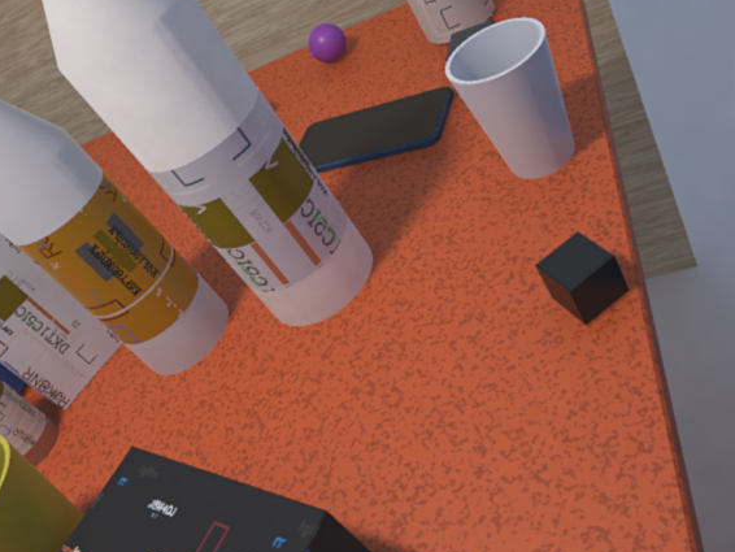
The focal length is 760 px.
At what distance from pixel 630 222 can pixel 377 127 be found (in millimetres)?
267

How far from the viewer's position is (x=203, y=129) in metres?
0.443

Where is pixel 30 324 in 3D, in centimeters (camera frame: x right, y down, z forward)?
(-26.1, 3.7, 59.8)

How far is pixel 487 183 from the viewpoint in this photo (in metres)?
0.559

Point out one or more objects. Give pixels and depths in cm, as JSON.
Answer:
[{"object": "bottle", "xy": [191, 114], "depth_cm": 43.6}, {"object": "block", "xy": [582, 277], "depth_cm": 41.0}, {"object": "ball", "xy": [327, 43], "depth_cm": 80.8}, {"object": "cup", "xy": [514, 95], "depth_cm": 47.9}]

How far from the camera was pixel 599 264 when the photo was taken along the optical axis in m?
0.411

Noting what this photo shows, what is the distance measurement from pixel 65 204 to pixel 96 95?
0.094 meters

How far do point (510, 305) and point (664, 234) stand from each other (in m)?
1.091

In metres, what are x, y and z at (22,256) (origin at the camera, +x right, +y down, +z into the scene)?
(-0.262, -0.015, 0.585)

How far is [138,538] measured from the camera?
1.317 feet

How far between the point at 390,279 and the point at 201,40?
207 mm

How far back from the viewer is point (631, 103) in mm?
1243

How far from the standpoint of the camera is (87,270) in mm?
517

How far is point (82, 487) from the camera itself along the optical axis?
55.3cm

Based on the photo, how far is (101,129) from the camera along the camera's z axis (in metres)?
1.405
